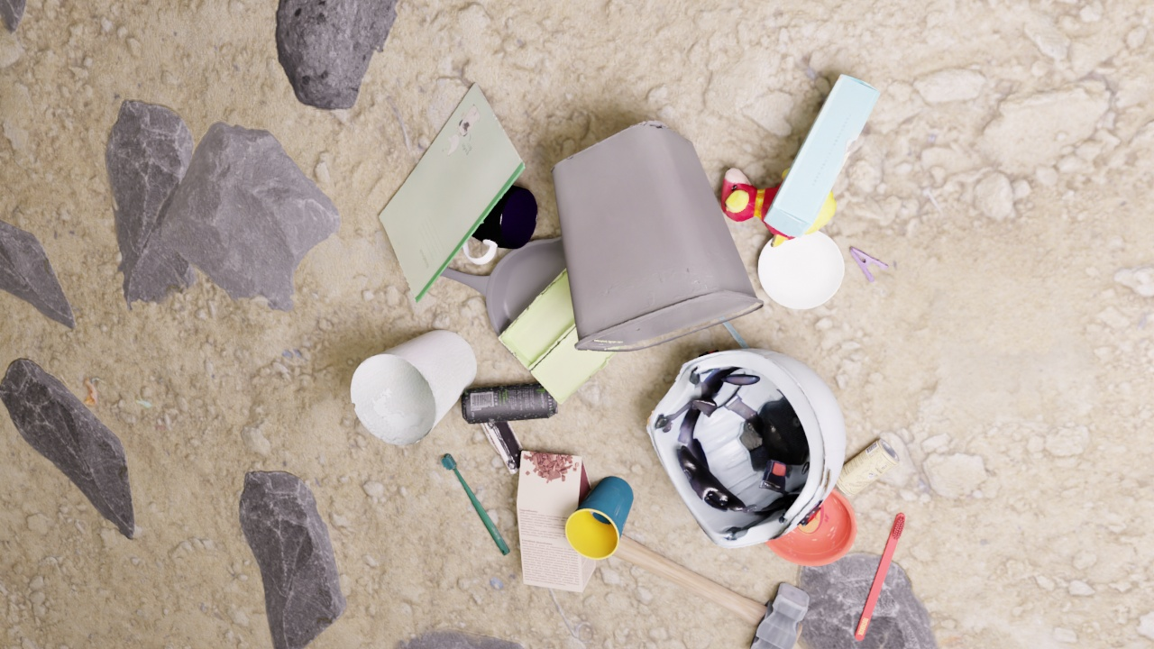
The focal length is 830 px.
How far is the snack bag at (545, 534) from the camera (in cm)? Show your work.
Opposite edges: (550, 453), (560, 590)
Physical span ≈ 20.7 cm
Span in the image = √((560 - 550)² + (590 - 453)²) = 137 px
Depth = focal length × physical span / span in the image = 830 × 20.7 / 137 = 125.4 cm
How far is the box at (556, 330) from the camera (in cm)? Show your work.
Opposite edges: (532, 301), (598, 371)
Physical span ≈ 13.3 cm
Span in the image = √((598 - 532)² + (371 - 301)²) = 96 px
Depth = focal length × physical span / span in the image = 830 × 13.3 / 96 = 115.0 cm
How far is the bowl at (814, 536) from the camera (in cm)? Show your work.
Opposite edges: (780, 557), (850, 502)
Physical span ≈ 12.1 cm
Span in the image = √((850 - 780)² + (557 - 502)²) = 89 px
Depth = focal length × physical span / span in the image = 830 × 12.1 / 89 = 112.8 cm
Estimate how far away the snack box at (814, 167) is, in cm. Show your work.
Opposite edges: (863, 80), (781, 234)
Physical span ≈ 19.9 cm
Span in the image = √((863 - 781)² + (234 - 80)²) = 174 px
Depth = focal length × physical span / span in the image = 830 × 19.9 / 174 = 94.9 cm
